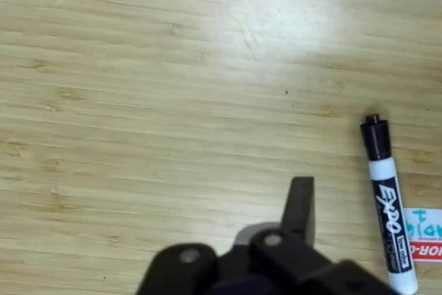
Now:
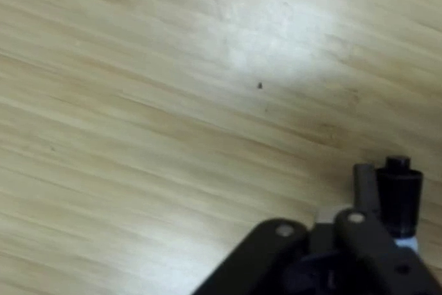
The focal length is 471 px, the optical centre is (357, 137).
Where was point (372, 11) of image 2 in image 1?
[339, 35]
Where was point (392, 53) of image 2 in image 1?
[356, 56]
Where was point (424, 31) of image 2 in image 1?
[372, 39]
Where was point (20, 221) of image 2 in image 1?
[174, 195]
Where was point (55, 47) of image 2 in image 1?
[170, 97]
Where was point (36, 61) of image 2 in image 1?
[162, 106]
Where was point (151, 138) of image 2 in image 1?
[233, 135]
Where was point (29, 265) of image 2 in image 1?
[184, 219]
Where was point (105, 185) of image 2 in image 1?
[214, 166]
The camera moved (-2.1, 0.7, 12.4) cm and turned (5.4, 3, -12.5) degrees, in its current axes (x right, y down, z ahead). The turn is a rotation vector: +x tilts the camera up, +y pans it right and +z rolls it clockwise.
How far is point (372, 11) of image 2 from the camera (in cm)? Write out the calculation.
Match in image 1: (339, 35)
Lens distortion: small
Without the rotation = (339, 35) rotated by (-5.4, -3, 12.5) degrees = (332, 76)
Disparity in y = 76 − 11 = 65 px
Pixels from centre = 76 − 137 = -61 px
Depth = (focal length × move down − pixels from centre × move ahead) / disparity = (471 × 0.7 − (-61) × 12.4) / 65 = (329.7 − (-756.4)) / 65 = 1086.1 / 65 = 16.7 cm
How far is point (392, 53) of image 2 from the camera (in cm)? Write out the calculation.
Match in image 1: (356, 56)
Lens distortion: small
Without the rotation = (356, 56) rotated by (-5.4, -3, 12.5) degrees = (344, 100)
Disparity in x = 344 − 392 = -48 px
Pixels from centre = 344 − 357 = -13 px
Depth = (focal length × move right − pixels from centre × move ahead) / disparity = (471 × (-2.1) − (-13) × 12.4) / (-48) = (-989.1 − (-161.2)) / (-48) = -827.9 / (-48) = 17.2 cm
